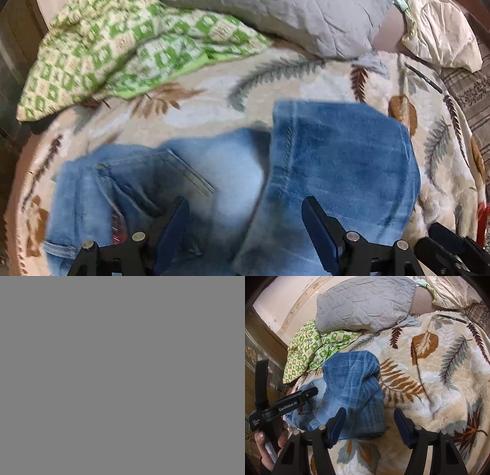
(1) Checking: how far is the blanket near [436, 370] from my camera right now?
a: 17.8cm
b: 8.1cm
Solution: a
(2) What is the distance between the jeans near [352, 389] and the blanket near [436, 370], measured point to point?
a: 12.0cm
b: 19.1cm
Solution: b
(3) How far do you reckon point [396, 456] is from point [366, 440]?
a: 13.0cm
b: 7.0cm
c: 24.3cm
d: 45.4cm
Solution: b
